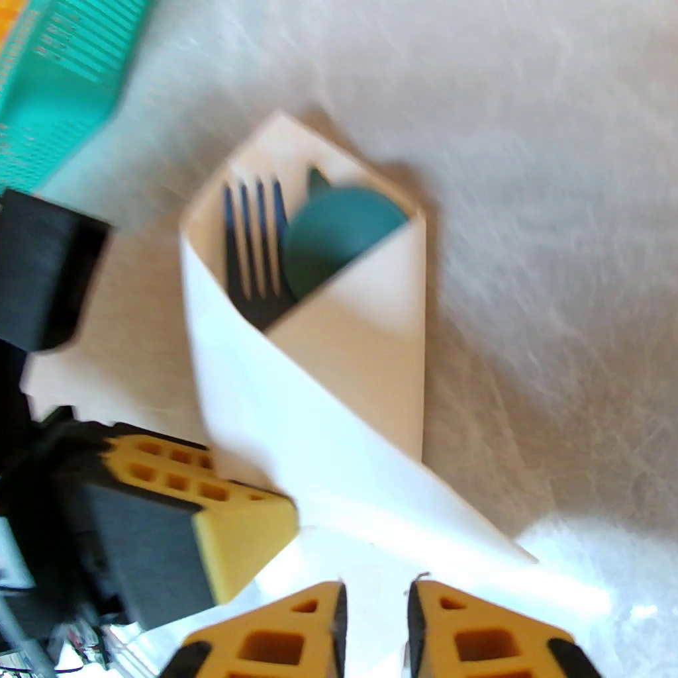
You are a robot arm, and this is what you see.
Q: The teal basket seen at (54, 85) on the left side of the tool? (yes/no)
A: yes
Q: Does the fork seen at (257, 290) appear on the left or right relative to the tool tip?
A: left
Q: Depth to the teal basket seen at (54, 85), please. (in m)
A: 0.171 meters
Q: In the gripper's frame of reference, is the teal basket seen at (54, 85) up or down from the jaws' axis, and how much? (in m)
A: 0.159 meters up
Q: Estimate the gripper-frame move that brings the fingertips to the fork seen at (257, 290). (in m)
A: 0.040 meters left, 0.040 meters up, 0.083 meters forward
